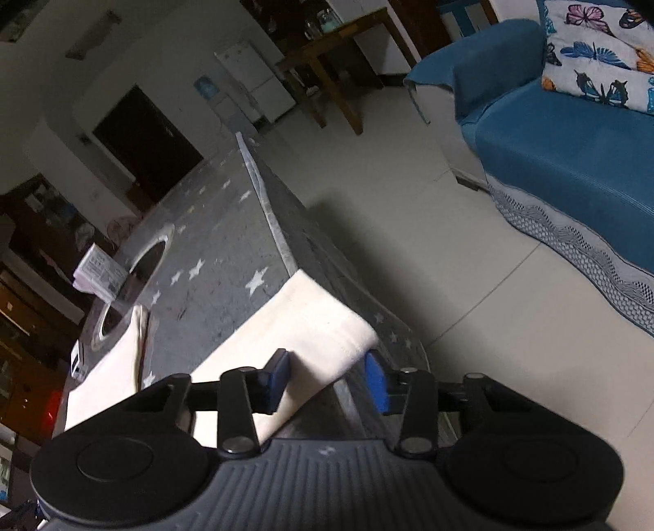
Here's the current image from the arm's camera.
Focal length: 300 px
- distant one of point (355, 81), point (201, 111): point (201, 111)
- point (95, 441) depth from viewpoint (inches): 1.7
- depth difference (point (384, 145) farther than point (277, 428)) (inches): 62.2
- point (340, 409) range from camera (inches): 5.4
